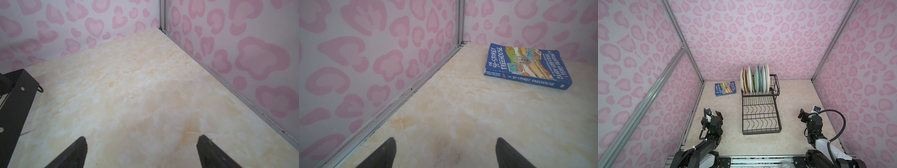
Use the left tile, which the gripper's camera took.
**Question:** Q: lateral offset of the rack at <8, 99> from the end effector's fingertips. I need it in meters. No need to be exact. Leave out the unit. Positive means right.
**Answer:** -0.27

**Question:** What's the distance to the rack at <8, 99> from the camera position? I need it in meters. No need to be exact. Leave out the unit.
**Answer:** 0.23

